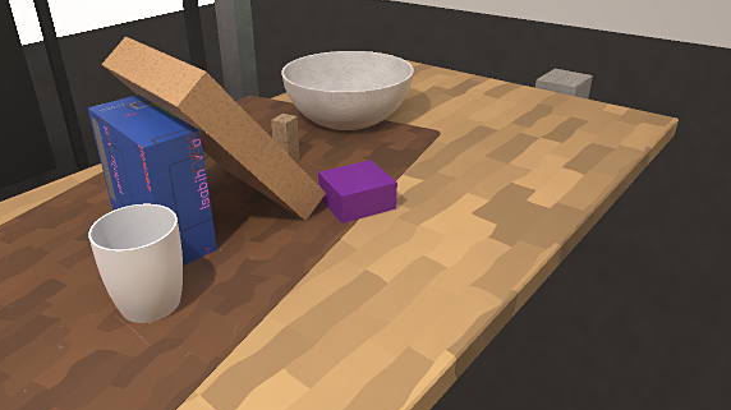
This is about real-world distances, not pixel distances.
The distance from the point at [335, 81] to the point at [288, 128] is 233 mm.
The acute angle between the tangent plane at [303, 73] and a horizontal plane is 73 deg.
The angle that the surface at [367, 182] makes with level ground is 1 deg.
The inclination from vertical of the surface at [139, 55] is 53 deg.
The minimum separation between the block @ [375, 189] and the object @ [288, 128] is 86 mm.
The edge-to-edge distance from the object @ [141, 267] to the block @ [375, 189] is 175 mm.
